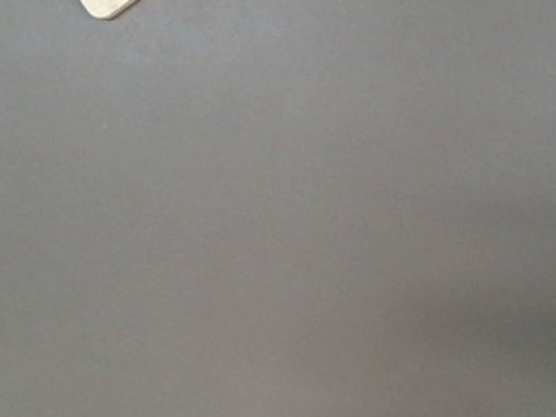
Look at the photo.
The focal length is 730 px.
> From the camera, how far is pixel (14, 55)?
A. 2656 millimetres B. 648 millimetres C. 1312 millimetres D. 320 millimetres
B.
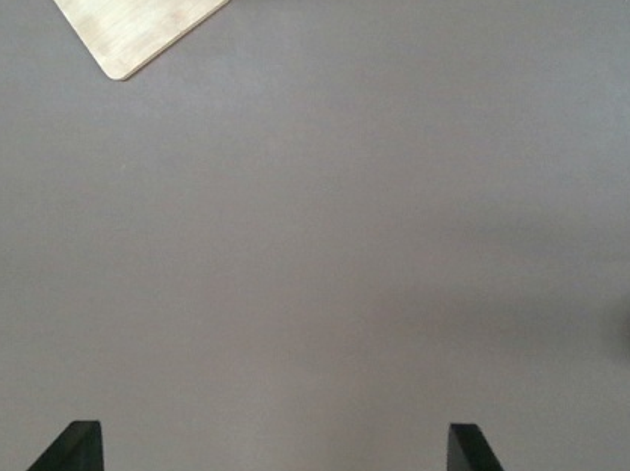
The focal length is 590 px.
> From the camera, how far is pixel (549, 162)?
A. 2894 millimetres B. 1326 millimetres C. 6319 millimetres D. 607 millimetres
D.
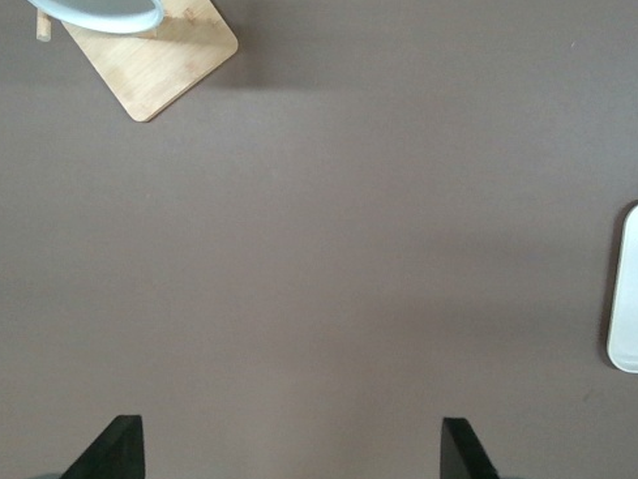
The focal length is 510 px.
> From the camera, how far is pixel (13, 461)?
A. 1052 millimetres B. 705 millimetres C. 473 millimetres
B.
